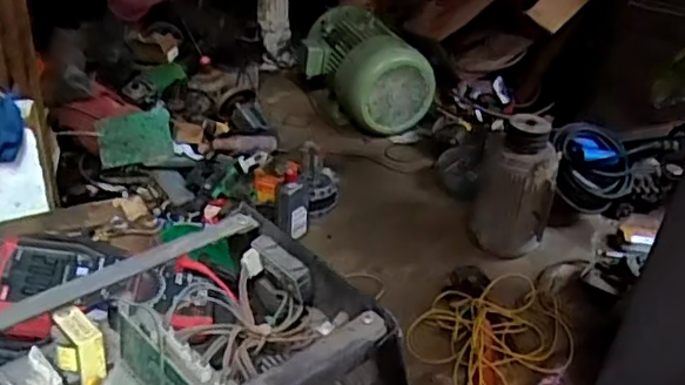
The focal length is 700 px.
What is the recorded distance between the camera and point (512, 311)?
1541 millimetres

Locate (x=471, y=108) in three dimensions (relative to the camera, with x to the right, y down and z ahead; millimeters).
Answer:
(324, -210, 1732)

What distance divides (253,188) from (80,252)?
101.0 cm

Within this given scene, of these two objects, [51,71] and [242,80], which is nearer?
[51,71]

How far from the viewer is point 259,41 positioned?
1.686 metres

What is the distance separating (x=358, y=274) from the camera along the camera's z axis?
1.619m

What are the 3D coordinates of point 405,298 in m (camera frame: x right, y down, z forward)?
(0.148, 0.246, 1.615)

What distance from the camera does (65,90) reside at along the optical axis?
147.8 centimetres

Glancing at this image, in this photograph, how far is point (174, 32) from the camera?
152.6 centimetres

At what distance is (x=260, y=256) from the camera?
16.19 inches

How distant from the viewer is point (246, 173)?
1606 mm

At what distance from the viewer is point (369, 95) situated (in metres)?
1.665

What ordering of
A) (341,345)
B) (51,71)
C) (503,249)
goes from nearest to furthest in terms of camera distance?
(341,345)
(51,71)
(503,249)

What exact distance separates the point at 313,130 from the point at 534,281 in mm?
666

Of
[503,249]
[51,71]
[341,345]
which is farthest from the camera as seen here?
[503,249]

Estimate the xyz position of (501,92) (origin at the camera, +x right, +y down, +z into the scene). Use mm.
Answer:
(385, -244, 1677)

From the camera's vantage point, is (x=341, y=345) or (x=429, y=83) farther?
(x=429, y=83)

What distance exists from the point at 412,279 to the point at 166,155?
62.1 cm

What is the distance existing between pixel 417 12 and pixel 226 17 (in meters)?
0.430

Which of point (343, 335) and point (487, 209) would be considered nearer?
point (343, 335)

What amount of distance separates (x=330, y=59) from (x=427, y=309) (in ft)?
2.038

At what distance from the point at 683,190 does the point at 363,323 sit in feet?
2.848

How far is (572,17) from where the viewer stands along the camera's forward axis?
1412 mm
